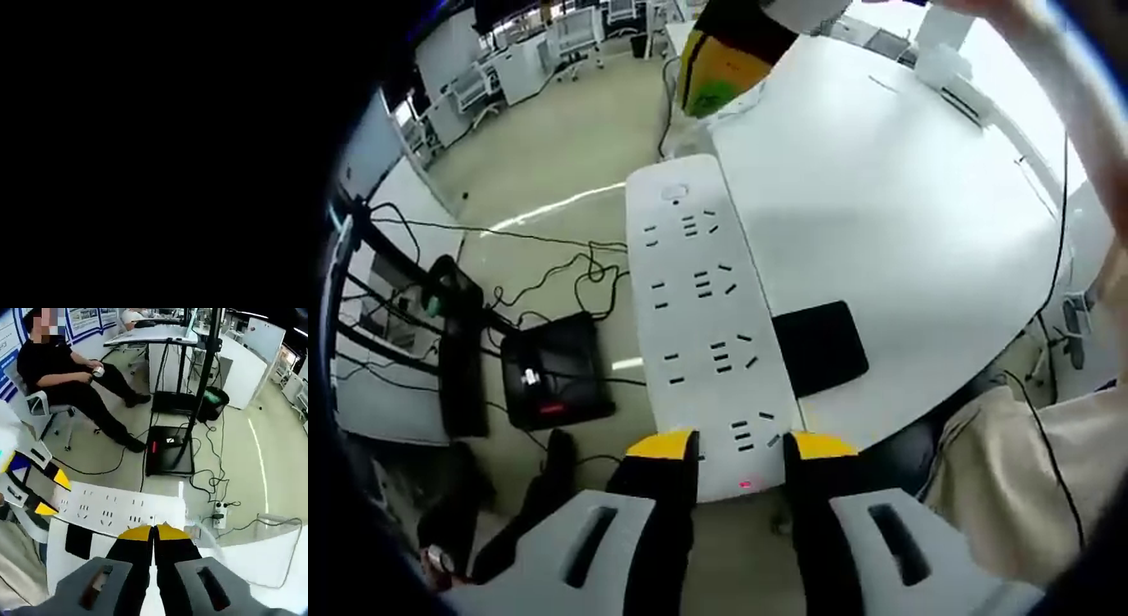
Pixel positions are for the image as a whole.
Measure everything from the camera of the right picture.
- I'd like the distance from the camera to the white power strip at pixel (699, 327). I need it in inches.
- Roughly 6 inches from the viewpoint.
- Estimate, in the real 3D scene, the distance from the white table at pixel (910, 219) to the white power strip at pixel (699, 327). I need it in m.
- I'd say 0.23 metres.
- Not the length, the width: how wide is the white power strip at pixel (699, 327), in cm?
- 7 centimetres or so.
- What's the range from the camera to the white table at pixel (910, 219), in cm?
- The white table at pixel (910, 219) sits about 21 centimetres away.
